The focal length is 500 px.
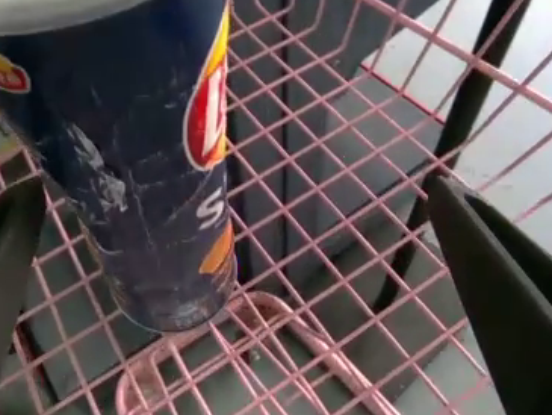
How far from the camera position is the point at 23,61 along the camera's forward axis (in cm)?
8.1

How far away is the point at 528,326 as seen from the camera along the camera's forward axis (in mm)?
92

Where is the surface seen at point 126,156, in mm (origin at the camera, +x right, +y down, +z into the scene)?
(-34, -11, 108)

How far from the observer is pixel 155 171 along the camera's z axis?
0.117m

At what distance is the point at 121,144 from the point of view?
104 millimetres

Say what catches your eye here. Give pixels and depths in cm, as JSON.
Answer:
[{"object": "blue chip can", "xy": [138, 167], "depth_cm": 11.3}]

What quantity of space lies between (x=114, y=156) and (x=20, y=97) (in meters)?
0.024

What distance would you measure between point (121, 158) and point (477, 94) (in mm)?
454

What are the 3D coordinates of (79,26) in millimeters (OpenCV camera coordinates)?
(-32, -30, 77)

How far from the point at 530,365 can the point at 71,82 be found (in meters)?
0.094

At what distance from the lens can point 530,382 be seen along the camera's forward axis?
92mm

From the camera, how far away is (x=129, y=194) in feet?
0.397

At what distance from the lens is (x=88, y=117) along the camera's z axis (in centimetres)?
9.5

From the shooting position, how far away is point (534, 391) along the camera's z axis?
91 mm
